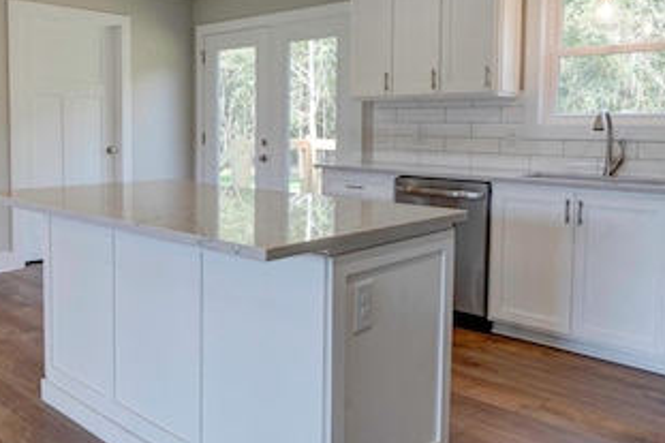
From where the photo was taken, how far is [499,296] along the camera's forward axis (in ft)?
11.8

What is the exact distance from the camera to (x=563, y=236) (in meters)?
3.32

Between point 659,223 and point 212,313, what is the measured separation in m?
2.22

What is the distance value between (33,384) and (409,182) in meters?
2.28

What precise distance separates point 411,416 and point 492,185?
5.99 ft

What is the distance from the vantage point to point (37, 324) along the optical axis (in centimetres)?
362

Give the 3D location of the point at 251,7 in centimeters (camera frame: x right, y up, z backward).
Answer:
(-74, 193, -540)

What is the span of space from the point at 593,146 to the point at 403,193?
1124mm

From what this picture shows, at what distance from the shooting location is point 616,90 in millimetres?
3612

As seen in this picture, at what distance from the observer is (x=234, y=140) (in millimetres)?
5753

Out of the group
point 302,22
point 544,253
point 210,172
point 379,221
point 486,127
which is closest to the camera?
point 379,221

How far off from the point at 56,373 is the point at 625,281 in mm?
2660

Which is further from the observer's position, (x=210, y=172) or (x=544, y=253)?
(x=210, y=172)

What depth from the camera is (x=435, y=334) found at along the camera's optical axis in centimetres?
205

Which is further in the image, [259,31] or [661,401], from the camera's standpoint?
[259,31]

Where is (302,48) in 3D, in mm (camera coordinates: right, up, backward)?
(-261, 1463, -5105)

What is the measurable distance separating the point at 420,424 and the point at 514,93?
8.03 ft

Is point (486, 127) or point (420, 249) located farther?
point (486, 127)

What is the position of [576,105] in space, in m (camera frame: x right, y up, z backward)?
(1.44, 0.70, -3.77)

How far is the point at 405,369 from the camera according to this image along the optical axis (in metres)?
1.93

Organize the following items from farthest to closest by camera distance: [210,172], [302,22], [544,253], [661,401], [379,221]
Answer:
1. [210,172]
2. [302,22]
3. [544,253]
4. [661,401]
5. [379,221]

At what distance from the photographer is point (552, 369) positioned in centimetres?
321

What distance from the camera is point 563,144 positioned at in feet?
12.5
